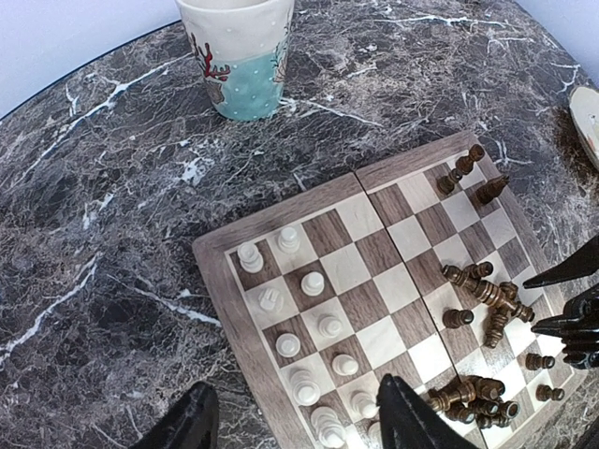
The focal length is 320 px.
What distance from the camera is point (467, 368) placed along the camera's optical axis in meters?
0.21

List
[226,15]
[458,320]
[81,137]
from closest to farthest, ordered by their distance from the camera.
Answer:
[226,15] → [458,320] → [81,137]

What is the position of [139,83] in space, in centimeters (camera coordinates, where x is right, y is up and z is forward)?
(-17.9, 16.7, 32.4)

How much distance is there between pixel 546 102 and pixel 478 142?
0.21 m

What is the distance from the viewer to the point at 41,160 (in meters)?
0.29

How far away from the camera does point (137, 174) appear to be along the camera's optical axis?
28.5 centimetres

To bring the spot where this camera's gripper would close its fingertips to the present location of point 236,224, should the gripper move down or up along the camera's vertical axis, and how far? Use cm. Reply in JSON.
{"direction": "up", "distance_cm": 5.5}

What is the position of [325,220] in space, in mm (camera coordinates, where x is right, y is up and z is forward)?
(26, 4, 246)

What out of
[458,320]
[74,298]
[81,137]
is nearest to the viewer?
[458,320]

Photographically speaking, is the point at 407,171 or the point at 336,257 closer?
the point at 336,257

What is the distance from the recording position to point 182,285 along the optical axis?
253mm

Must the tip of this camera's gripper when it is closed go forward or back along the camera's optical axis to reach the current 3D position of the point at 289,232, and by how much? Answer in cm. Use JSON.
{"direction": "forward", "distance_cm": 12.7}

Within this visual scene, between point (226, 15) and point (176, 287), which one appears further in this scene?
point (176, 287)

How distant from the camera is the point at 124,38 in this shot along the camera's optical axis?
36.8 cm

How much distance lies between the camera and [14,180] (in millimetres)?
283

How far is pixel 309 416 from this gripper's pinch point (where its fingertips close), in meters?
0.14

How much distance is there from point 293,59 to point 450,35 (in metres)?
0.25

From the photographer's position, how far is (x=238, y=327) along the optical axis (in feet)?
0.72

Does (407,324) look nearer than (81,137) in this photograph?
Yes

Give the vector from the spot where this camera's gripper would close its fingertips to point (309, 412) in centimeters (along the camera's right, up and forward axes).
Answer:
(1.0, -7.8, 10.9)

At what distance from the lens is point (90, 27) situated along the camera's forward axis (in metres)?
0.32

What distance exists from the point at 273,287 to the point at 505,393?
0.21m

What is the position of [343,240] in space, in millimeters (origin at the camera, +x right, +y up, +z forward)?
(39, -11, 241)

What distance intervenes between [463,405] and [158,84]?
429 mm

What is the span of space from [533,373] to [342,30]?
43.5cm

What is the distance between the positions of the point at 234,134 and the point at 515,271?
29.2 cm

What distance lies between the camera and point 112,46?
36.7 cm
